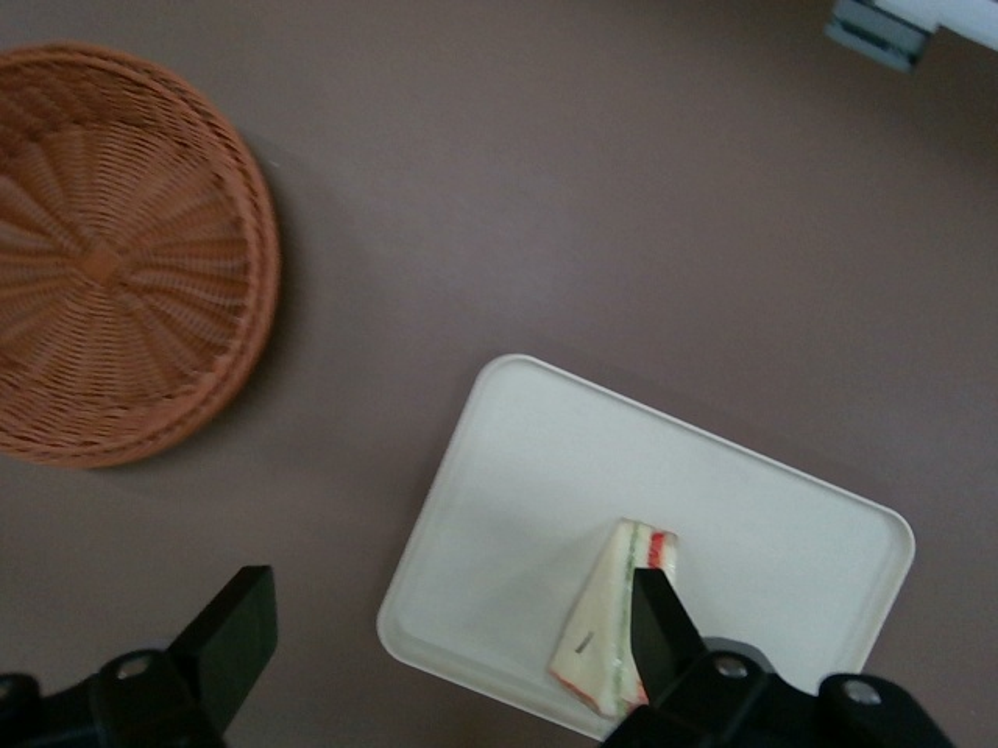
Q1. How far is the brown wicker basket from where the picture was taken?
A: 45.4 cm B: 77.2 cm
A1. A

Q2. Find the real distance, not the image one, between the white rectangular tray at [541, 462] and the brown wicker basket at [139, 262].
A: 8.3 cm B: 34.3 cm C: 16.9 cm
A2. B

